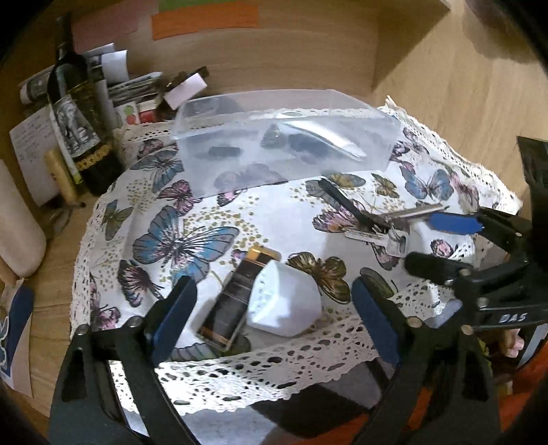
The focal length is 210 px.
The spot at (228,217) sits 7.4 inches from the camera.
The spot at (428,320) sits 4.5 inches from the camera.
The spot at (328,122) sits 7.4 inches from the camera.
